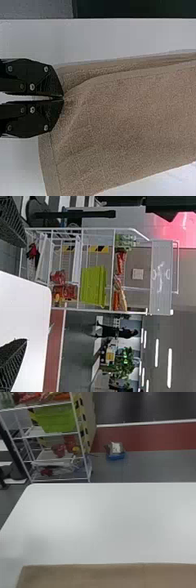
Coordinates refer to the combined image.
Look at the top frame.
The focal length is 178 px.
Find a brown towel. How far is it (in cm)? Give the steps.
Location: (151, 113)
Edges: (161, 56), (173, 166)
Size in the image = sqrt((173 - 161)^2 + (166 - 56)^2) = 111 px
True size: about 16.7 cm
Depth = focal length * true size / size in the image = 178 * 16.7 / 111 = 26.8 cm
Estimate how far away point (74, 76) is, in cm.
21.3
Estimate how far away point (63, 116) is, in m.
0.213
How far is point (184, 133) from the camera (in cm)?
27.0
